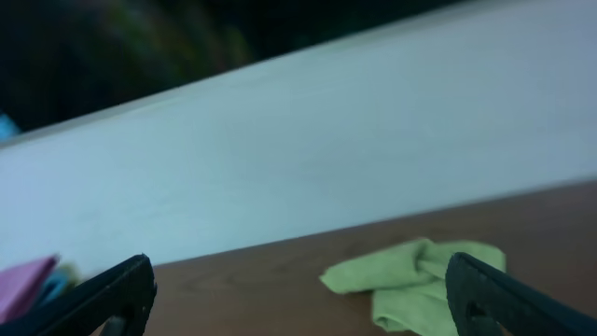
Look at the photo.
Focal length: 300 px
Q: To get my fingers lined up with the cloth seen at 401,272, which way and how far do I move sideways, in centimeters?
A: The lateral move that lines the hand up with the cloth seen at 401,272 is 15.4 cm to the right.
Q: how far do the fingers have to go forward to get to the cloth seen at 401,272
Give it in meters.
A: The forward offset of the cloth seen at 401,272 from the gripper's fingertips along the gripper's axis is 0.270 m.
